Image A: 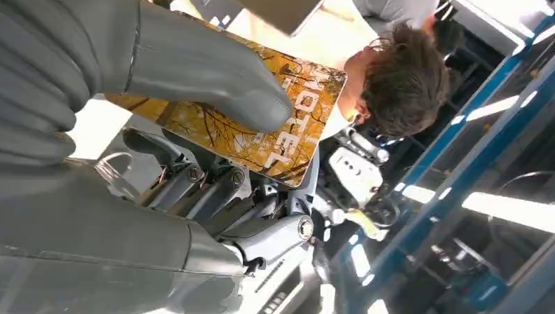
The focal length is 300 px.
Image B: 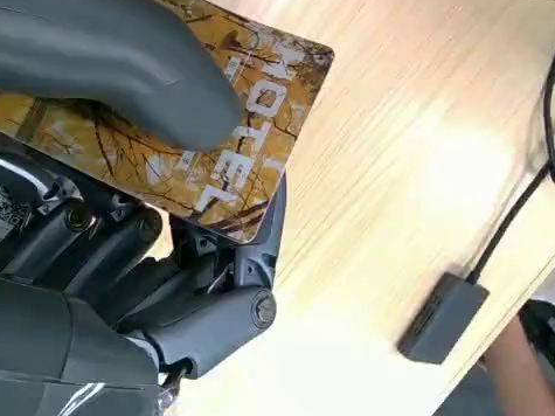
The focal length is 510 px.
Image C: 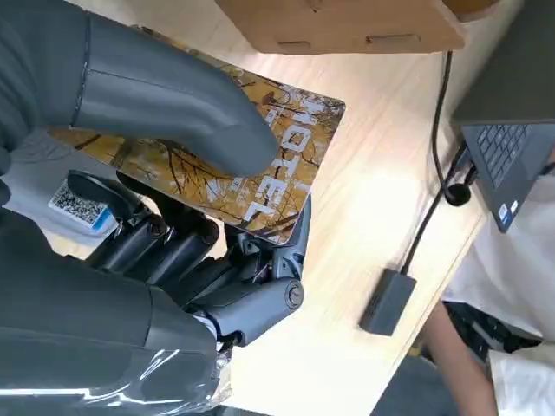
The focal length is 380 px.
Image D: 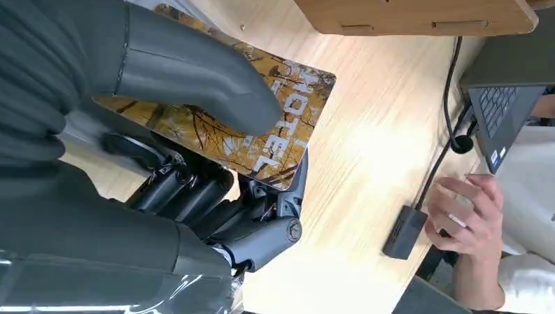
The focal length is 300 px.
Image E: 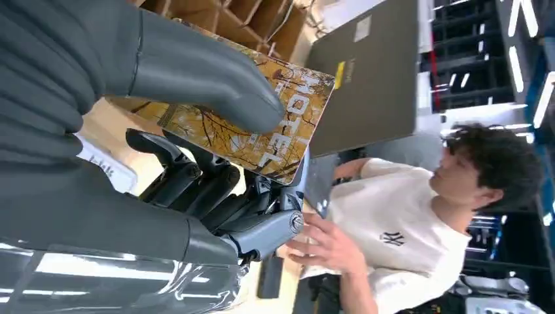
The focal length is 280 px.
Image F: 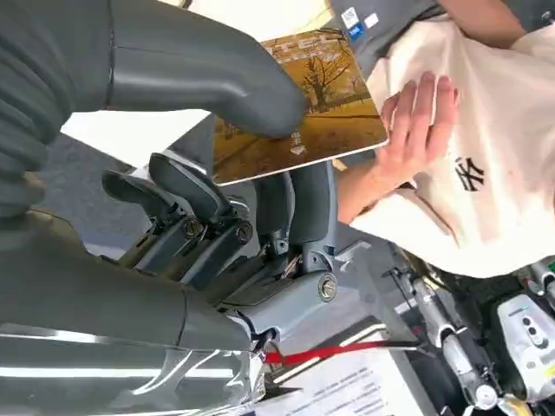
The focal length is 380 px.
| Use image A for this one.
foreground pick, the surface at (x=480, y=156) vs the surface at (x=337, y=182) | the surface at (x=337, y=182) |
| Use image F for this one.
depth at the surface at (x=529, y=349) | 4.7 ft |
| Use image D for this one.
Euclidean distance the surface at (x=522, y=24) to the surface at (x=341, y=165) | 0.7 ft |
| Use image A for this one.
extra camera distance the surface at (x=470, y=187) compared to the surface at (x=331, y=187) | 6.5 ft |
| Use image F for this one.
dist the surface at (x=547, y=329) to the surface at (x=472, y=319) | 1.0 ft |
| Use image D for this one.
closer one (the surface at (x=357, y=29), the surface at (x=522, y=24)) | the surface at (x=522, y=24) |
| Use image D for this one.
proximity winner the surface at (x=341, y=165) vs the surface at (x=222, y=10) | the surface at (x=222, y=10) |
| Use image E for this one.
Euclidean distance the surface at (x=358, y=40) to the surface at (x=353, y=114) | 0.7 ft |
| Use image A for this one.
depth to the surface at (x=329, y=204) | 6.5 ft |
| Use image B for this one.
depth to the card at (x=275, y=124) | 0.4 ft |
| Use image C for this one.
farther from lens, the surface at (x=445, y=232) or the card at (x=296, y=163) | the surface at (x=445, y=232) |
